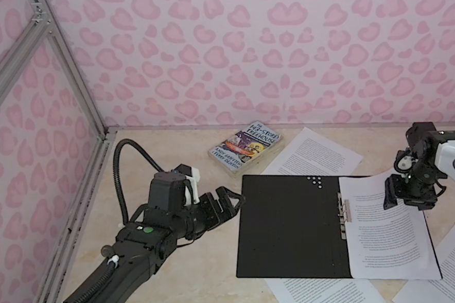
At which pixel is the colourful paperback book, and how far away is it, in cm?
(247, 144), 115.9 cm
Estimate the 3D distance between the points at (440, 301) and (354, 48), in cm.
67.7
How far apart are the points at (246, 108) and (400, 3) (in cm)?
52.1
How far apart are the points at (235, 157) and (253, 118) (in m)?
0.18
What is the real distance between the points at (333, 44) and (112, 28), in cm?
58.5
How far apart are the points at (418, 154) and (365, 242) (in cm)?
30.2
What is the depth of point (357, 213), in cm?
102.3
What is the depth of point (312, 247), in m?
0.96
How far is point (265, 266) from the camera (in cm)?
93.5
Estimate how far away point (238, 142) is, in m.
1.17
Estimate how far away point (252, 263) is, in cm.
93.5
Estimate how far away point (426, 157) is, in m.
0.77
